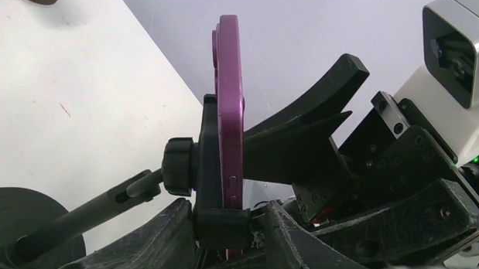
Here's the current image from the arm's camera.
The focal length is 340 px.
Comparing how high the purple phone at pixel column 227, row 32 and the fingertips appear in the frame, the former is higher.
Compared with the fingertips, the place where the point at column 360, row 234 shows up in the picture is lower.
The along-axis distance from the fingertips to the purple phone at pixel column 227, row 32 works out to 0.04 meters.
